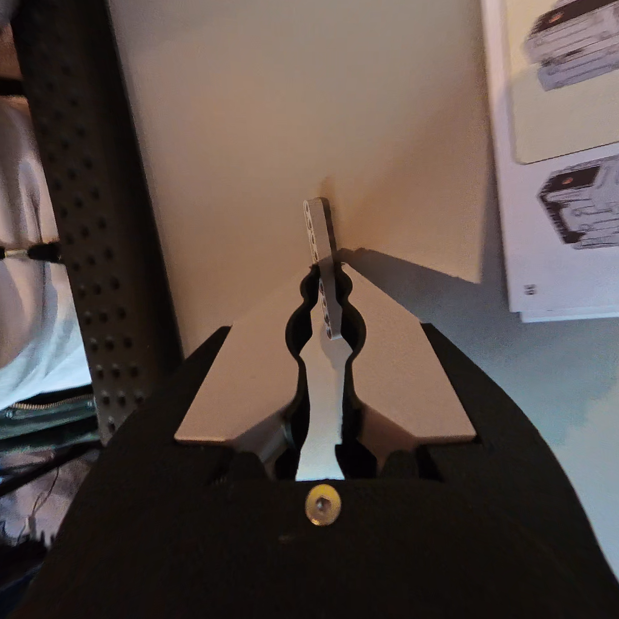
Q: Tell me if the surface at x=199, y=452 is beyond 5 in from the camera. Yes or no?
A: no
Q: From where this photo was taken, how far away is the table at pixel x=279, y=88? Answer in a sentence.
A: The table at pixel x=279, y=88 appears at a camera distance of 6.1 in.
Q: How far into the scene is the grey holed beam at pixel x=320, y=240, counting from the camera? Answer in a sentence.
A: Looking through the camera, the grey holed beam at pixel x=320, y=240 is about 5.7 in away.
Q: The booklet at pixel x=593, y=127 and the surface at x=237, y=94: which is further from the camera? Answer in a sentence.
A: Of the booklet at pixel x=593, y=127 and the surface at x=237, y=94, the more remote from the camera is the surface at x=237, y=94.
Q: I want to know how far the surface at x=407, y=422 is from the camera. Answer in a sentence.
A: In camera coordinates, the surface at x=407, y=422 has a depth of 2.6 in.
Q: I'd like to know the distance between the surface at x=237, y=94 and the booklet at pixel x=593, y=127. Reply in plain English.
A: Straight-line distance, the surface at x=237, y=94 to the booklet at pixel x=593, y=127: 6.6 in.
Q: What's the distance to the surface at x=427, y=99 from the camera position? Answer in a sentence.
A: The camera is separated from the surface at x=427, y=99 by 4.8 in.
